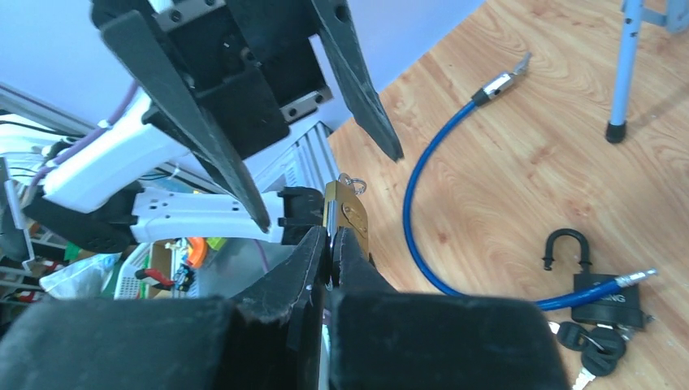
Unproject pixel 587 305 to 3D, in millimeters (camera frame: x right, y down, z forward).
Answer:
(245, 111, 343)

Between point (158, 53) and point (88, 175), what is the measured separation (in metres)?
0.264

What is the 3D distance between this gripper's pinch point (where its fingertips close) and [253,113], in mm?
104

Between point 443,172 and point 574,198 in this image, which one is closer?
point 574,198

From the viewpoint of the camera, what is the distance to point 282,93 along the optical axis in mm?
222

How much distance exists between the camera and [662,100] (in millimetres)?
394

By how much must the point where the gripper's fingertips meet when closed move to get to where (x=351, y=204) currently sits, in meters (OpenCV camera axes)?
(0.011, -0.012, 0.037)

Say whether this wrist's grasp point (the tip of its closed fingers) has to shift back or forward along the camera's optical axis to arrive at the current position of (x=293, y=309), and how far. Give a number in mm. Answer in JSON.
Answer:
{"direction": "back", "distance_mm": 84}

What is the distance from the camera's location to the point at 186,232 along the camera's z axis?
0.469 metres

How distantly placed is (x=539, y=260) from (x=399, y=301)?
447 millimetres

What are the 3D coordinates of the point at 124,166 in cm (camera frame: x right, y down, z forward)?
(-22.2, -2.8, 35.6)

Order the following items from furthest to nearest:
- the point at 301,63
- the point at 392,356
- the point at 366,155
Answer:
the point at 366,155 > the point at 301,63 > the point at 392,356

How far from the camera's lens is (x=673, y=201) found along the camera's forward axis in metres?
0.354

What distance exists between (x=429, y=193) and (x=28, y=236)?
0.657m

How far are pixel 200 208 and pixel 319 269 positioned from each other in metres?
0.407

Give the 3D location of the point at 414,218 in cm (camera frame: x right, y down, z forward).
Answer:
(11.5, 3.9, 54.2)

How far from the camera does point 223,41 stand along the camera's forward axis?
0.191 metres

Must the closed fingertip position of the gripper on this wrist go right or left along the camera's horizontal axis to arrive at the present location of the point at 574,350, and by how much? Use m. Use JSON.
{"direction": "right", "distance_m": 0.247}

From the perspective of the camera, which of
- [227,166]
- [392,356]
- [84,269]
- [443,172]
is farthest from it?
[84,269]

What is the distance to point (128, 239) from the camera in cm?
44.5

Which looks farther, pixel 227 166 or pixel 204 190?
pixel 204 190

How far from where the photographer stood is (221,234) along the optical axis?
1.600 ft

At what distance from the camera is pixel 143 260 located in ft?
4.073

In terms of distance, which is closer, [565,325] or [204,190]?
[565,325]

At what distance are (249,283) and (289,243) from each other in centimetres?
27.4

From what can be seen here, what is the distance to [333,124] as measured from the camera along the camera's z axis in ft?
2.627

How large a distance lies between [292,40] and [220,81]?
0.047m
